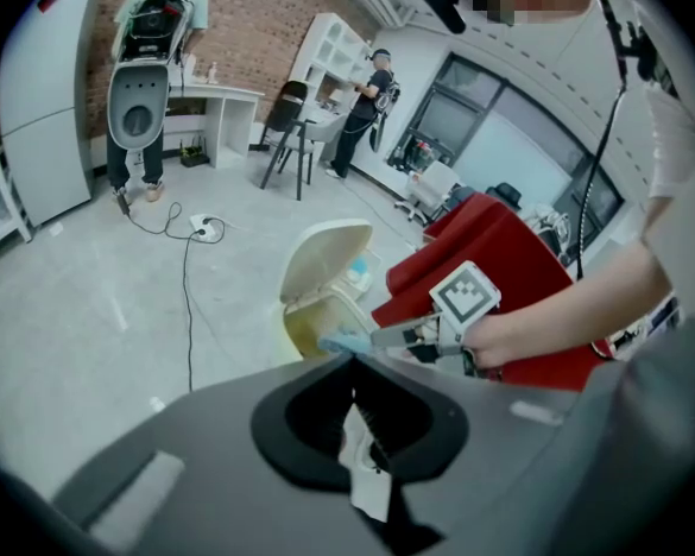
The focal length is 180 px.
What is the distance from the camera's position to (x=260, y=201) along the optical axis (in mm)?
1251

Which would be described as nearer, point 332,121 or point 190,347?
point 190,347

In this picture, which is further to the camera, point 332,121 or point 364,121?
point 364,121

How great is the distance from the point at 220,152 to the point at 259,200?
89.9cm

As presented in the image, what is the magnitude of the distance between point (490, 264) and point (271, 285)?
87.2 cm

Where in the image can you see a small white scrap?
[366,474]

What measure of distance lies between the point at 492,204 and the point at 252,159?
2.312 meters

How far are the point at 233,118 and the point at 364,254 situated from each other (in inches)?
77.38

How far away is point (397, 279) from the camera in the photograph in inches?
14.51

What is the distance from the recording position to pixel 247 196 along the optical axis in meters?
1.219

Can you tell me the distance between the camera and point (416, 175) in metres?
2.266

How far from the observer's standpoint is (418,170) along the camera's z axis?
2.577m

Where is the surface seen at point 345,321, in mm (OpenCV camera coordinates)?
(-7, 128, 521)

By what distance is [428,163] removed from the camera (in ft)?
8.138

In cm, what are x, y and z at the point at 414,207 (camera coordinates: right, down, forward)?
(96.4, -101.9, 238.8)

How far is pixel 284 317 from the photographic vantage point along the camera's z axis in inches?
15.76

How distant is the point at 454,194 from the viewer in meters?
2.202

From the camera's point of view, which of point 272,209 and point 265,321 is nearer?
point 265,321
